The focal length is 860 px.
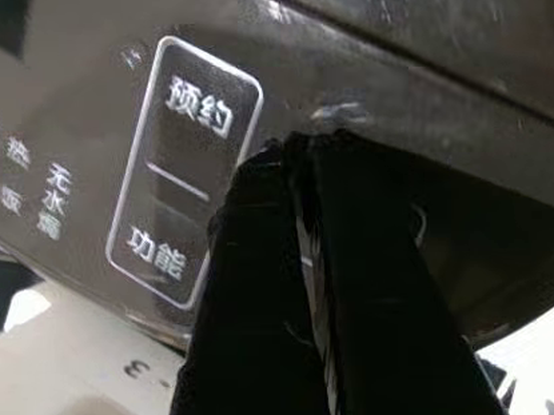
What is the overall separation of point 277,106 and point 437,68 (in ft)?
0.09

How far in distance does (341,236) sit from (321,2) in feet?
0.12

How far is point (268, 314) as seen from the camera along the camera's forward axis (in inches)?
3.89

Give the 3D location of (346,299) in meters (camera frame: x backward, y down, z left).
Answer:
(-0.099, 0.011, -0.008)

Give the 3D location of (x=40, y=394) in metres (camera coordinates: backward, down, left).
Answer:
(-0.342, 0.075, 0.094)

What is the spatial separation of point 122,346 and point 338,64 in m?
0.28

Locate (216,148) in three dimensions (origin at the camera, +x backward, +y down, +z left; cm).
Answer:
(-14.4, -1.0, 1.0)

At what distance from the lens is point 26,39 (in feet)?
0.50

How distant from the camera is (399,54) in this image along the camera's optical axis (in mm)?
124

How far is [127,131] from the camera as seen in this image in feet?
0.49

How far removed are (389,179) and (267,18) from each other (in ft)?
0.10

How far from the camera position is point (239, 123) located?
5.55 inches

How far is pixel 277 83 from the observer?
0.14m

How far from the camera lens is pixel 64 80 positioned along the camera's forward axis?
153 millimetres

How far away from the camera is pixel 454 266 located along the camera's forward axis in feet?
0.44

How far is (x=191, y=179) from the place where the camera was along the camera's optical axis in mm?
148
